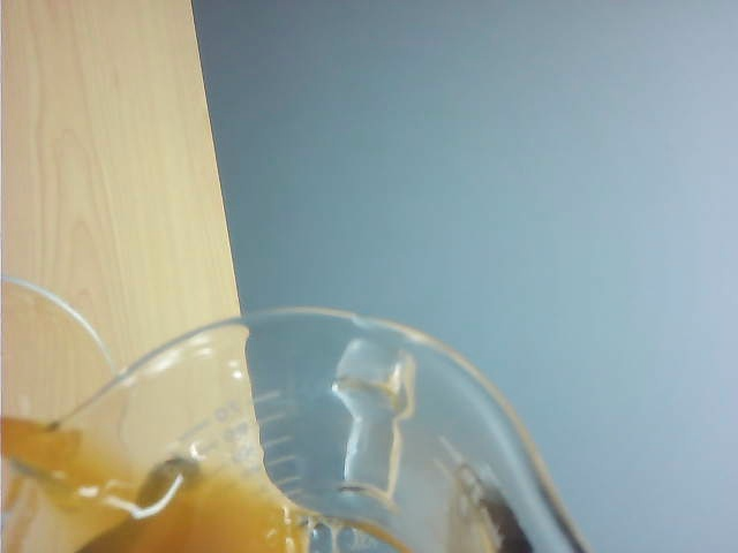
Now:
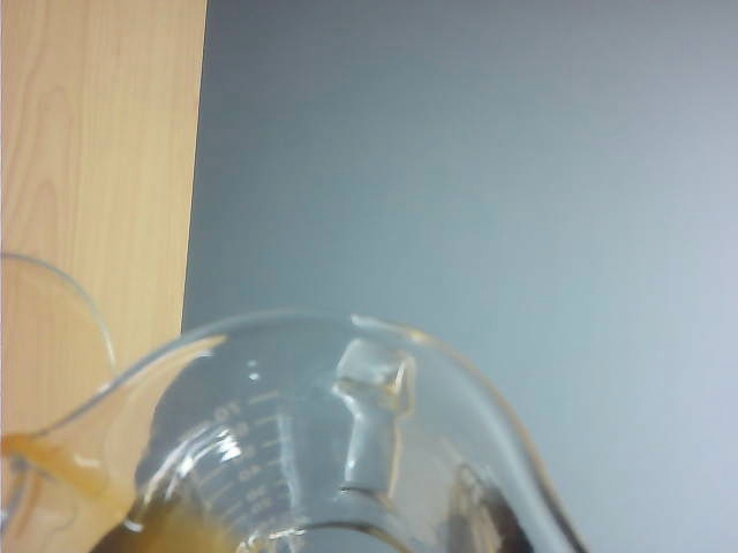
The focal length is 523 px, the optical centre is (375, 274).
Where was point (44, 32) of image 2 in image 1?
[41, 82]
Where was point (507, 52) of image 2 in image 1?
out of view
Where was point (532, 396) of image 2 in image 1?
[608, 331]
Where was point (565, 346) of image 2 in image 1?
[633, 271]
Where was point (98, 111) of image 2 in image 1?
[112, 145]
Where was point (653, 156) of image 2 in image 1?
[684, 47]
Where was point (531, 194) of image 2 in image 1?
[560, 121]
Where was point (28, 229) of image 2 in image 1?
[72, 270]
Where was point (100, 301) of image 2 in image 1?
[158, 323]
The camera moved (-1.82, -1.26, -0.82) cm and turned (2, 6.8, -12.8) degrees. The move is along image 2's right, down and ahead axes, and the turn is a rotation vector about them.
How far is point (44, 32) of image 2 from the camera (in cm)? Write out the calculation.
Match in image 1: (41, 82)
Lens distortion: small
Without the rotation = (41, 82) rotated by (-2, -6.8, 12.8) degrees = (7, 7)
Shift in x = 7 - 44 = -37 px
Pixels from centre = 7 - 375 = -368 px
Depth = (focal length * move right - pixels from centre * move ahead) / shift = (523 * (-1.82) - (-368) * (-0.82)) / (-37) = (-951.86 - 301.76) / (-37) = -1253.62 / (-37) = 33.9 cm
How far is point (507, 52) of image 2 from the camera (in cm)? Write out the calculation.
Match in image 1: out of view, so can't triangulate
Depth ~ 60.0 cm
